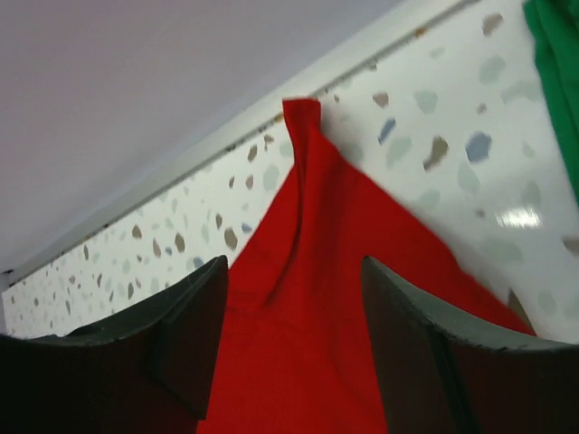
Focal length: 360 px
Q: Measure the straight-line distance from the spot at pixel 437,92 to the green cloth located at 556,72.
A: ~5.7 cm
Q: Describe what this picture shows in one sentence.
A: A red cloth lies crumpled on a white surface with grey and tan spots, with dark gripper fingers in the foreground and part of a green item at the right edge.
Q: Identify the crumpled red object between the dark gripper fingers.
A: It is a piece of red cloth.
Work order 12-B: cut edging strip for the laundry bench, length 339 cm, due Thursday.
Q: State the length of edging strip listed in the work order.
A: The listed length is 339 cm.
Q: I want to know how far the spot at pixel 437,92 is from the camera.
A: ~20.1 cm
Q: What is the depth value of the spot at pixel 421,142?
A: ~20.7 cm
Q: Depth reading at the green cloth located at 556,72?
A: ~16.0 cm
